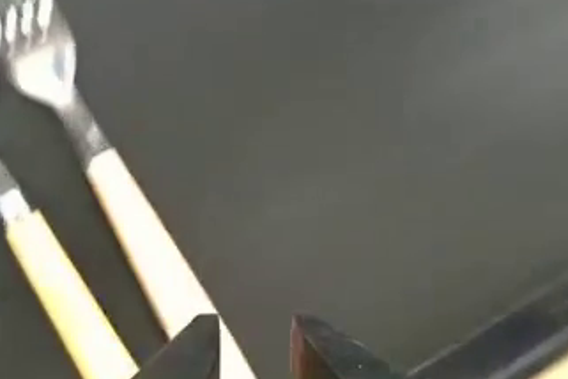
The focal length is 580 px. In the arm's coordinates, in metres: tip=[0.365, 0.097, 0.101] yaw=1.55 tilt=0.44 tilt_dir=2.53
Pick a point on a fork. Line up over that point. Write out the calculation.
Fork: pixel (153, 264)
Where the gripper would land: (165, 298)
Error right in the image ~ -0.004 m
Error up in the image ~ 0.013 m
Image right, in the arm's axes = (cos(yaw), sin(yaw)) = (cos(1.55), sin(1.55)) = (0.021, 1.000)
Image up, in the arm's axes = (-sin(yaw), cos(yaw)) = (-1.000, 0.021)
Move = error right * image right + error up * image up = -0.004 * (0.021, 1.000) + 0.013 * (-1.000, 0.021) = (-0.013, -0.004) m
New position = tip + move = (0.365, 0.097) + (-0.013, -0.004) = (0.352, 0.093) m
Distance to move = sqrt((-0.013)**2 + (-0.004)**2) = 0.014 m
Lined up to begin with (within 0.02 m)? 0.014 < 0.02, so yes
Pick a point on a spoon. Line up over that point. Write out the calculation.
Spoon: pixel (38, 264)
Where the gripper would land: (165, 298)
Error right in the image ~ -0.044 m
Error up in the image ~ 0.013 m
Image right, in the arm's axes = (cos(yaw), sin(yaw)) = (cos(1.55), sin(1.55)) = (0.021, 1.000)
Image up, in the arm's axes = (-sin(yaw), cos(yaw)) = (-1.000, 0.021)
Move = error right * image right + error up * image up = -0.044 * (0.021, 1.000) + 0.013 * (-1.000, 0.021) = (-0.014, -0.044) m
New position = tip + move = (0.365, 0.097) + (-0.014, -0.044) = (0.351, 0.053) m
Distance to move = sqrt((-0.014)**2 + (-0.044)**2) = 0.046 m
Lined up to begin with (within 0.02 m)? 0.046 >= 0.02, so no
